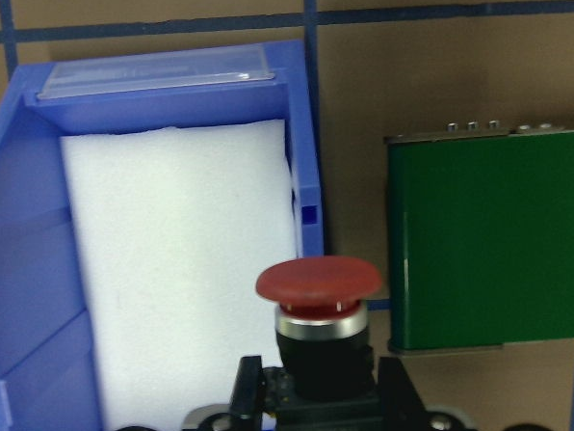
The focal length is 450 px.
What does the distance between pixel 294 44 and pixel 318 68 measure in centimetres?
5.5

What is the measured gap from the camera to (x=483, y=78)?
0.362 meters

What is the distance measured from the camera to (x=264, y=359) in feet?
1.196

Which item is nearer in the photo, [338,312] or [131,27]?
[338,312]

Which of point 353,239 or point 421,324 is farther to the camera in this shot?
point 353,239

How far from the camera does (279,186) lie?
34.3cm

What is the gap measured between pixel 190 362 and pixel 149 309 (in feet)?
0.179

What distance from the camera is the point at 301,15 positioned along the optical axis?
353mm

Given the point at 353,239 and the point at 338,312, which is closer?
the point at 338,312

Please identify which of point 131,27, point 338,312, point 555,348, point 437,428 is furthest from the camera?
point 555,348

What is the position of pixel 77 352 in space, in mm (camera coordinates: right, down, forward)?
(-159, 104, 339)

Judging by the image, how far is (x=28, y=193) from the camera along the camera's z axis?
0.297m

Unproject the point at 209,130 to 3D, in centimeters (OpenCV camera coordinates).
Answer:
(-5.8, -6.4, 33.7)

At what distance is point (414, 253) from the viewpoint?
1.033 feet

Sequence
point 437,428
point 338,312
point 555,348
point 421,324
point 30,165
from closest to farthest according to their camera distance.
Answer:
point 437,428 → point 338,312 → point 30,165 → point 421,324 → point 555,348

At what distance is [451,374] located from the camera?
0.405 meters

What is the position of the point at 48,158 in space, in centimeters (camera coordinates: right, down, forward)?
(-17.0, -4.1, 32.1)

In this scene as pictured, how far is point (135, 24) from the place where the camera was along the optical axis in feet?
1.157

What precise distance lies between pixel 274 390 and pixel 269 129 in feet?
0.761

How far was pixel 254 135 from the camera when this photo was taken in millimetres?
337

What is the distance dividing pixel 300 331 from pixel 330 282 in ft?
0.053

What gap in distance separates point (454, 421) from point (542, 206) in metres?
0.253

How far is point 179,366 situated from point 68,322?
0.305 feet
